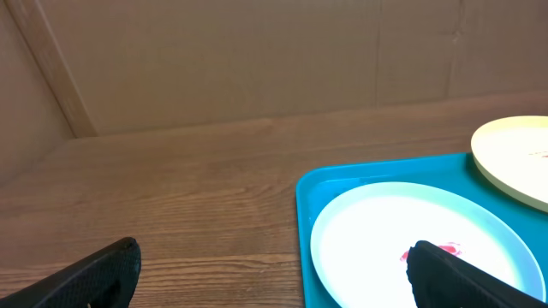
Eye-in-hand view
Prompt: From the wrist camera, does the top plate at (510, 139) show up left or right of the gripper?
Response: Right

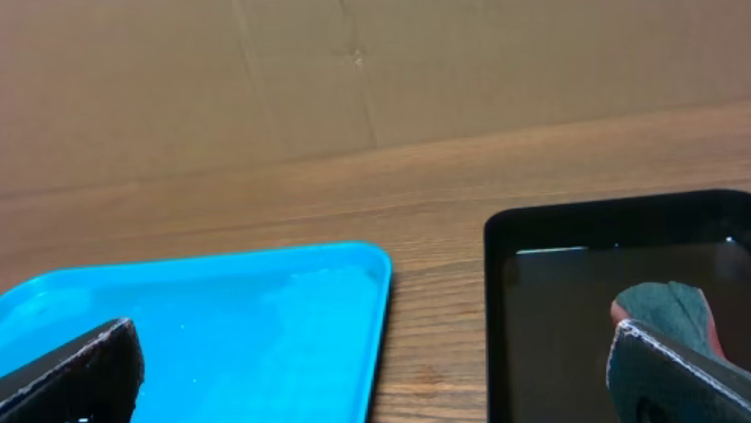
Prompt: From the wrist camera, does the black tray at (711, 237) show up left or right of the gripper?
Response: Right

